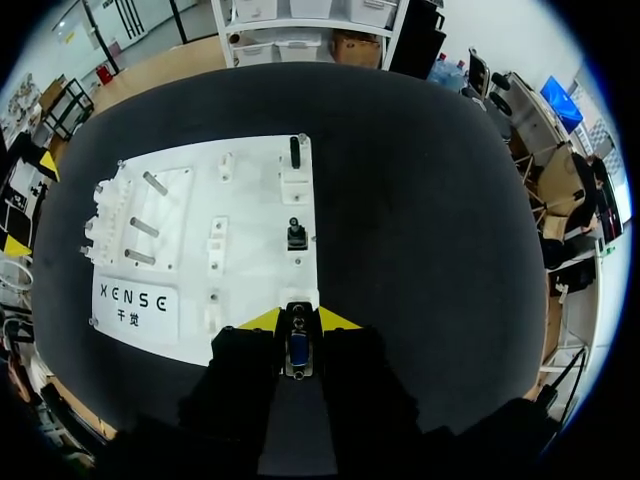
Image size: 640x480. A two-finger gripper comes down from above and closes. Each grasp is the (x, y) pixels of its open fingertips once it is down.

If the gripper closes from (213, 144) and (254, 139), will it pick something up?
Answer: No

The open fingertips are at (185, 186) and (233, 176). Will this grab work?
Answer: No

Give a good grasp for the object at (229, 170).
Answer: [[214, 166], [242, 165]]

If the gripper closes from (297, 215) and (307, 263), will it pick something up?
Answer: Yes

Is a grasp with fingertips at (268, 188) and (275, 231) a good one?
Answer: No

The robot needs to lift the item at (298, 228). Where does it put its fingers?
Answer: [[276, 238], [319, 240]]

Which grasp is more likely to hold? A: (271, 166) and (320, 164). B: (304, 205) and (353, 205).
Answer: A

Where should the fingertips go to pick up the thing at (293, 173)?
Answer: [[275, 162], [317, 166]]

